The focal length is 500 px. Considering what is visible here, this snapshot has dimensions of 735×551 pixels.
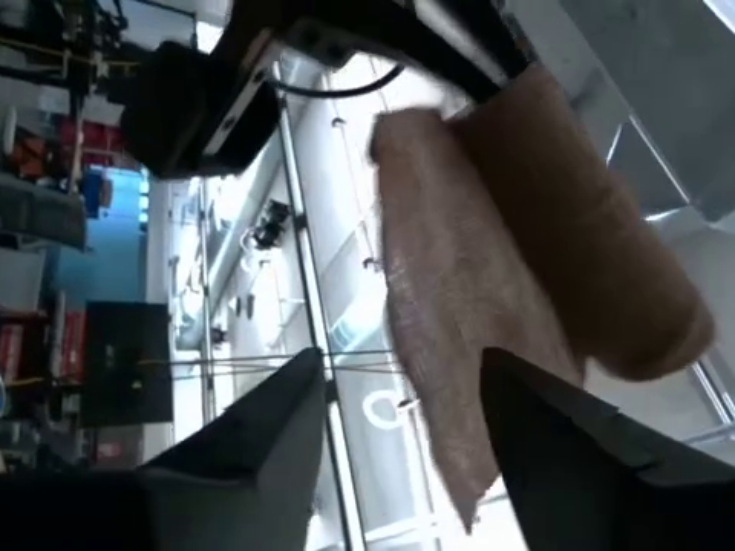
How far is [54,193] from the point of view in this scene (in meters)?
2.319

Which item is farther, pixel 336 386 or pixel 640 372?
pixel 336 386

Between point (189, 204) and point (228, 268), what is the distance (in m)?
0.733

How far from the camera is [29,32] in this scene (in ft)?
11.709

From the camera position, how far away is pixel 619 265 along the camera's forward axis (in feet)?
0.485

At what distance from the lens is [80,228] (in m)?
2.510

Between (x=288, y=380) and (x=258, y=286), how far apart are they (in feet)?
14.493

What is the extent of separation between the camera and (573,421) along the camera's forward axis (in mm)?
67

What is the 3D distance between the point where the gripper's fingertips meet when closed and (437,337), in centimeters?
2.2

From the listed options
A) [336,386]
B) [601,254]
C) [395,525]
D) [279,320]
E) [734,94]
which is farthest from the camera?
[279,320]

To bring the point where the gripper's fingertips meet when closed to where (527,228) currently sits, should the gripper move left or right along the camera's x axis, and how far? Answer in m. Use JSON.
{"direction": "right", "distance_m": 0.040}

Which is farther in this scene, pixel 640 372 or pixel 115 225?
pixel 115 225

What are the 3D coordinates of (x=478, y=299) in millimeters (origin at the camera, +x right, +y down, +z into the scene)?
(31, 7, 137)

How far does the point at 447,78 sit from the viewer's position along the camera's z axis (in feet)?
0.484

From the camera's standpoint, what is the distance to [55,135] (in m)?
4.314

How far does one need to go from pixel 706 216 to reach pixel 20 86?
15.714ft

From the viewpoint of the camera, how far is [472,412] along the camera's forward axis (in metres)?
0.128

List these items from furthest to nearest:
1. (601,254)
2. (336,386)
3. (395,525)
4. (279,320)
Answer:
(279,320) > (336,386) > (395,525) > (601,254)

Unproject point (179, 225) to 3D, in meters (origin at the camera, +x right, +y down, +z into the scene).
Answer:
(-1.752, -0.463, 4.587)

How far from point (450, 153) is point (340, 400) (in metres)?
3.616

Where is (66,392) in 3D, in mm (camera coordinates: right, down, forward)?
(-1363, 531, 2202)

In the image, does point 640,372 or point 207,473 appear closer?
point 207,473

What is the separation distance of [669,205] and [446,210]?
188.9cm

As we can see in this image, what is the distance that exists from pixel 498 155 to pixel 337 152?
4.108m

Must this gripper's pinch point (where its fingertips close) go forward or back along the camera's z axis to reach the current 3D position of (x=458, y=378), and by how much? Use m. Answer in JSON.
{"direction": "forward", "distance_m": 0.019}

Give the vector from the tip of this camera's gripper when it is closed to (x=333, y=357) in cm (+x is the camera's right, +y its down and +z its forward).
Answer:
(-26.1, 57.5, 348.0)

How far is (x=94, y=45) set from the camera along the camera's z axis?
359.7 cm
